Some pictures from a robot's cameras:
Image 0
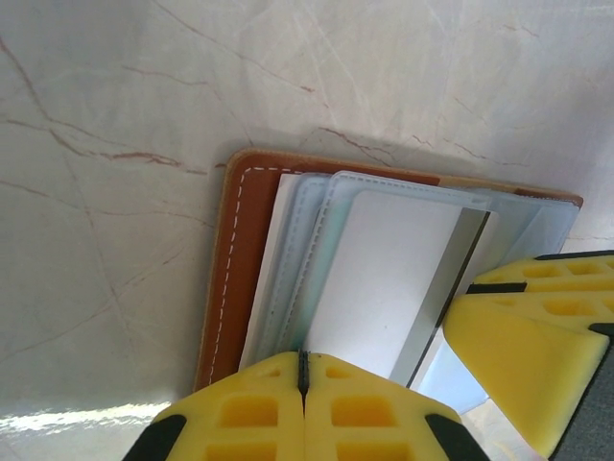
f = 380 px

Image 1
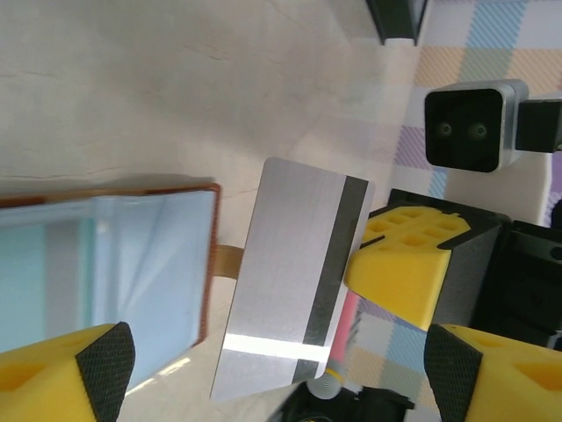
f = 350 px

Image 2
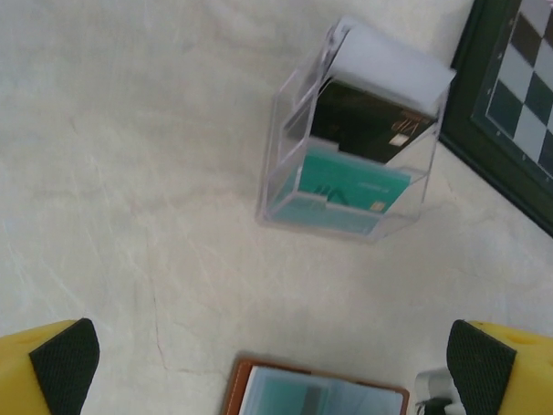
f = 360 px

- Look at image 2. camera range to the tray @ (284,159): 0.229 m
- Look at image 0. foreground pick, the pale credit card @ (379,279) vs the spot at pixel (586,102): The pale credit card @ (379,279)
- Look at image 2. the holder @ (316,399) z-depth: 0.250 m
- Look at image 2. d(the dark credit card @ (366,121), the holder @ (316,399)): 0.193 m
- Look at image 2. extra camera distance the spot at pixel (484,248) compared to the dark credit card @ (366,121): 0.122 m
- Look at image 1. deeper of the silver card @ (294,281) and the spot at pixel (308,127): The spot at pixel (308,127)
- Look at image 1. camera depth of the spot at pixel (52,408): 0.062 m
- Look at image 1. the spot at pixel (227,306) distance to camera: 0.257 m
